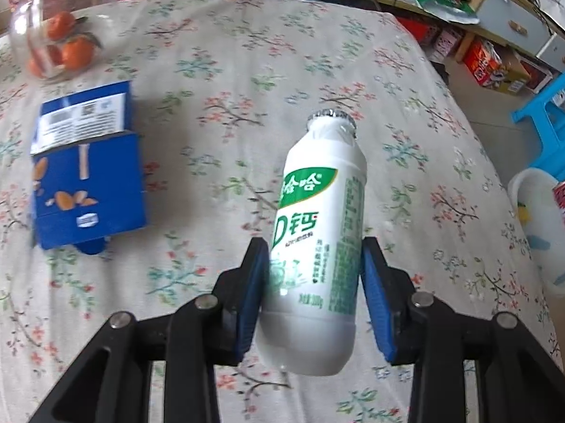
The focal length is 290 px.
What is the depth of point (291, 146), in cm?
23.5
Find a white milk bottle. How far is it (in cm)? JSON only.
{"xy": [305, 334], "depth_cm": 8.4}
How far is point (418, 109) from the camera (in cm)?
30.1
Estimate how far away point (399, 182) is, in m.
0.243
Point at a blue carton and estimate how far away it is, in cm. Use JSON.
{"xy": [86, 162], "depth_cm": 15.5}
